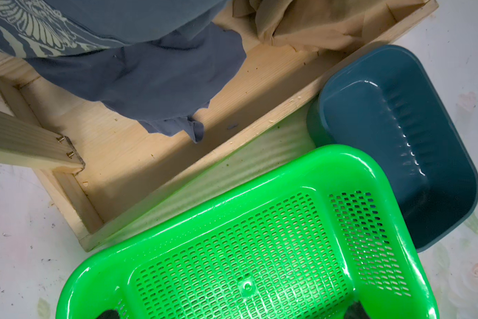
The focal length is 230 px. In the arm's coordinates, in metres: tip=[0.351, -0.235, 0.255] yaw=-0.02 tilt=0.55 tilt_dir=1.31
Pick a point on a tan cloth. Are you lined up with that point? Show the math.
Tan cloth: pixel (310, 18)
Spot straight below the gripper: (206, 230)
Gap right in the picture ≈ 0.121 m
Gap up in the picture ≈ 0.241 m
Picture right, in the arm's axes = (cos(yaw), sin(yaw)) = (cos(-0.02), sin(-0.02)) = (1.000, -0.020)
Picture up, in the arm's axes = (-sin(yaw), cos(yaw)) = (0.020, 1.000)
Move = gap right · picture right + gap up · picture up = 0.121 · (1.000, -0.020) + 0.241 · (0.020, 1.000) = (0.126, 0.239) m
Goal = tip + move = (0.351, -0.235) + (0.126, 0.239) = (0.477, 0.004) m
Distance to move = √(0.126² + 0.239²) = 0.270 m
Lined up (within 0.02 m)? 0.270 ≥ 0.02, so no
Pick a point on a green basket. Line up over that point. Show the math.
Green basket: pixel (231, 289)
Spot straight below the gripper: (206, 230)
Gap right in the picture ≈ 0.036 m
Gap up in the picture ≈ -0.079 m
Picture right, in the arm's axes = (cos(yaw), sin(yaw)) = (cos(-0.02), sin(-0.02)) = (1.000, -0.020)
Picture up, in the arm's axes = (-sin(yaw), cos(yaw)) = (0.020, 1.000)
Move = gap right · picture right + gap up · picture up = 0.036 · (1.000, -0.020) + (-0.079) · (0.020, 1.000) = (0.034, -0.080) m
Goal = tip + move = (0.351, -0.235) + (0.034, -0.080) = (0.385, -0.315) m
Distance to move = √(0.034² + (-0.080)²) = 0.087 m
Lined up to begin with (within 0.02 m)? 0.087 ≥ 0.02, so no
